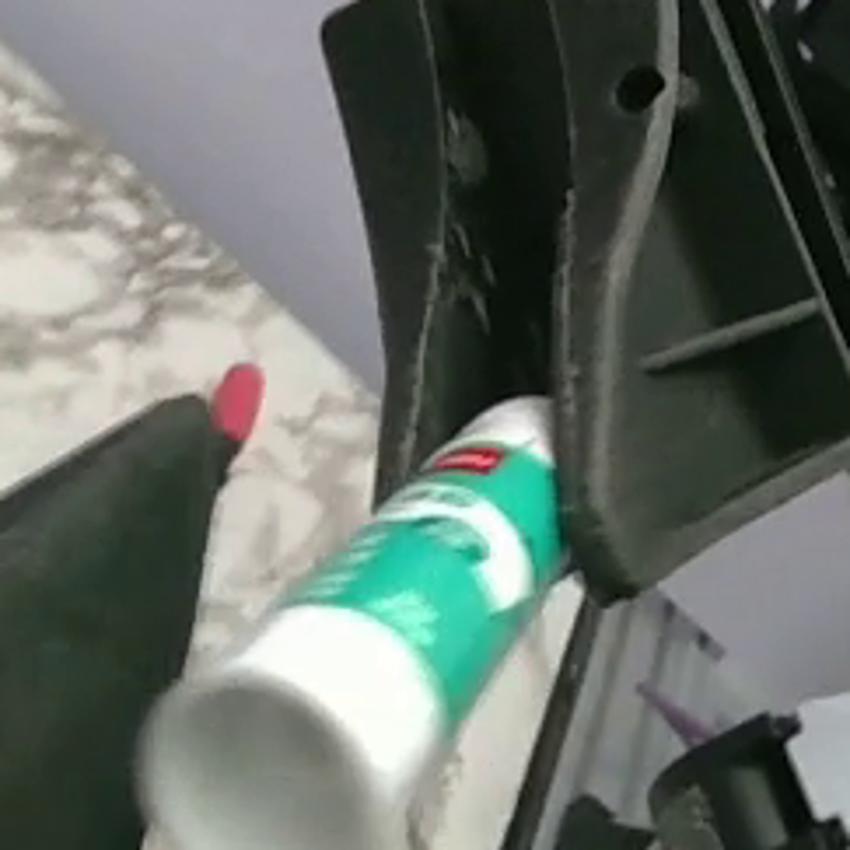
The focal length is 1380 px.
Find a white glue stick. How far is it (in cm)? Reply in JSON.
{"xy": [288, 753], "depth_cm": 9.7}
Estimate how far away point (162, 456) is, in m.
0.13
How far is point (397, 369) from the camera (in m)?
0.19
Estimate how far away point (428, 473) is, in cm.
14.5
